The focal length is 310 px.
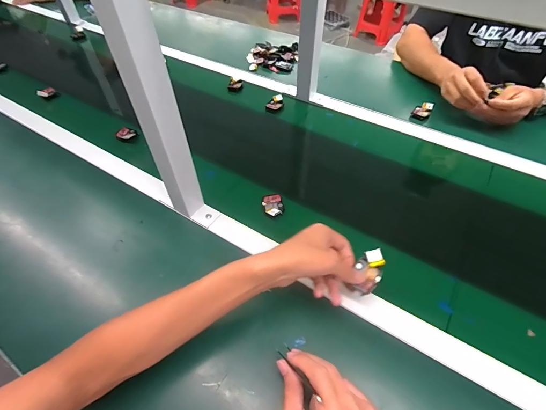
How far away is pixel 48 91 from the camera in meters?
0.776

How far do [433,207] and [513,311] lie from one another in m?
0.756

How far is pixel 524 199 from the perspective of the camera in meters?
1.010

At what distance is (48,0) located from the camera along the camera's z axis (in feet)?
3.967

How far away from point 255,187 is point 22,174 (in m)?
0.503

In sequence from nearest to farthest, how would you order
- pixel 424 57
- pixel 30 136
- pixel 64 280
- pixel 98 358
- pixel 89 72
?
1. pixel 98 358
2. pixel 64 280
3. pixel 30 136
4. pixel 424 57
5. pixel 89 72

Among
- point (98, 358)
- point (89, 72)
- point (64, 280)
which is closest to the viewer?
point (98, 358)

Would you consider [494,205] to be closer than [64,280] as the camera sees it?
No

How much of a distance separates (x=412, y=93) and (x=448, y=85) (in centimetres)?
24.2

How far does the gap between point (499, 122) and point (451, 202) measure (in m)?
0.504

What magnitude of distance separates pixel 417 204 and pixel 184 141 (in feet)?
3.166

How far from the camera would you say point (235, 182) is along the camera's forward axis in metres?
0.612

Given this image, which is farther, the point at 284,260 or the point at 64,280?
the point at 64,280

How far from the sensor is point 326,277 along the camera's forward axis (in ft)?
1.354

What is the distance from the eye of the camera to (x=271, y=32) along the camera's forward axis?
3.913 feet

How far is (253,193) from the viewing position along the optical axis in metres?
0.634

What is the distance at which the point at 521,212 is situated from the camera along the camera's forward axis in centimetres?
102.8

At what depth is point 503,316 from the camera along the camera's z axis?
1.432ft

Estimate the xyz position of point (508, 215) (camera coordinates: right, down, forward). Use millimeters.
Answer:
(802, 36, 1047)

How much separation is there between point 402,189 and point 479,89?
0.531m

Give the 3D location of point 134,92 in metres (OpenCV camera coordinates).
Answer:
(-0.163, -0.133, 0.361)

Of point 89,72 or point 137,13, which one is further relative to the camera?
point 89,72

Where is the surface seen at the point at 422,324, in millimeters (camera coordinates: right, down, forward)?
(196, 157, 403)
